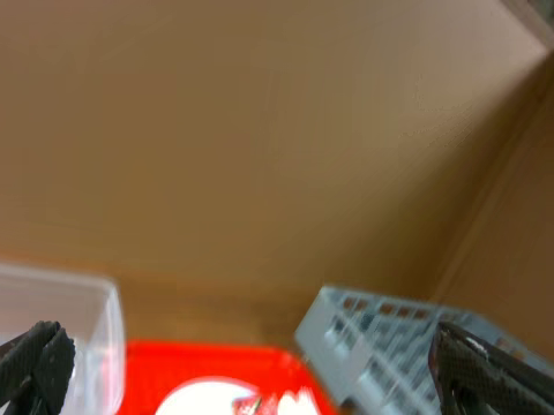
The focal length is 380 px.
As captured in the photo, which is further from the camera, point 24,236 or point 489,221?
point 489,221

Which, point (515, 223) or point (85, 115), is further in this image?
point (515, 223)

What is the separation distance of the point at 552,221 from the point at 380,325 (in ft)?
1.688

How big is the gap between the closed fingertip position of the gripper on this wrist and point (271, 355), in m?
0.513

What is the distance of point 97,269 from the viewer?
622mm

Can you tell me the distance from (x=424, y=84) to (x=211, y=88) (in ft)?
1.500

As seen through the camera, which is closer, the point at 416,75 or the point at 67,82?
the point at 67,82

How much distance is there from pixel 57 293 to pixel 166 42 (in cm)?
37.8

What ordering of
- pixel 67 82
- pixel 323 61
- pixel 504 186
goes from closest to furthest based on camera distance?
pixel 67 82 < pixel 323 61 < pixel 504 186

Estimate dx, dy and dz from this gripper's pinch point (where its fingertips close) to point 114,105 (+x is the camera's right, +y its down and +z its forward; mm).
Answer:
(-235, -186, 447)

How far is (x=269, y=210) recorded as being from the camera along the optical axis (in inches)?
29.26

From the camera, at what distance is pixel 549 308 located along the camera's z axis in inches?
34.58

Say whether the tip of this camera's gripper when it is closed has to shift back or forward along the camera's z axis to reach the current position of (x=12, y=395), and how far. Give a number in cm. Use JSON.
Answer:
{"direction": "back", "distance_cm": 2.4}

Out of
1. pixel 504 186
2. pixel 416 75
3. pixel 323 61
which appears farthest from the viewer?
pixel 504 186

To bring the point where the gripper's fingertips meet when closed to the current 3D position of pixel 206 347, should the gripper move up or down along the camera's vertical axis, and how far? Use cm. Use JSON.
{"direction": "down", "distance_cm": 16.3}

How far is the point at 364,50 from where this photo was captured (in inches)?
27.38

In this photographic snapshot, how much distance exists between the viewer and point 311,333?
65.0 cm

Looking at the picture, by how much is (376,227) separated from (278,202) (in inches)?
11.19

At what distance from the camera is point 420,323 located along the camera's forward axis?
809mm

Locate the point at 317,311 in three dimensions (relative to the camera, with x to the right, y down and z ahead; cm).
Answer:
(6.9, 18.0, 65.1)

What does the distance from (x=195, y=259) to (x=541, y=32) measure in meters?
0.957

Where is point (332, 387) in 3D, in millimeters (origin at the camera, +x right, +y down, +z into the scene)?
(84, 276, 576)

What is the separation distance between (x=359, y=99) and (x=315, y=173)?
0.539ft

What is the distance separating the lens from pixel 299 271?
84.5 centimetres

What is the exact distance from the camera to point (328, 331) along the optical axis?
61.8 cm

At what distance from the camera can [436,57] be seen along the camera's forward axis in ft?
2.556

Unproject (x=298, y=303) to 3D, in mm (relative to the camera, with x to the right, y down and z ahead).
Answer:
(44, 207, 810)
